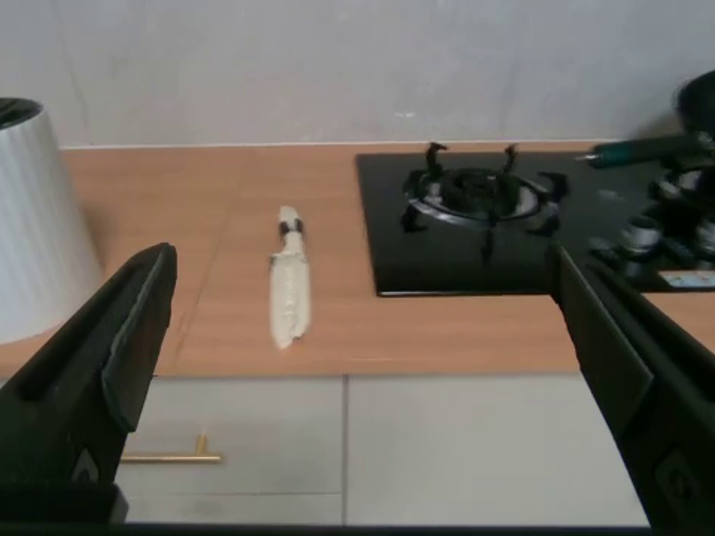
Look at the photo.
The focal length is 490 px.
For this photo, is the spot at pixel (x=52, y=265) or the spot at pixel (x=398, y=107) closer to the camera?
spot at pixel (x=52, y=265)
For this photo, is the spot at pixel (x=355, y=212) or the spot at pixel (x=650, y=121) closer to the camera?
spot at pixel (x=355, y=212)
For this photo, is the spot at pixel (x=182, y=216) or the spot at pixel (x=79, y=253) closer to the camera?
spot at pixel (x=79, y=253)
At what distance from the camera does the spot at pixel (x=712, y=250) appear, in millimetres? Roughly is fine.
603
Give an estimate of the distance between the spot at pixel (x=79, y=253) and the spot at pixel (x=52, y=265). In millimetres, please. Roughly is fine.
35
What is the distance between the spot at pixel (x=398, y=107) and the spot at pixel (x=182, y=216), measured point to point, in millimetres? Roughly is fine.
511
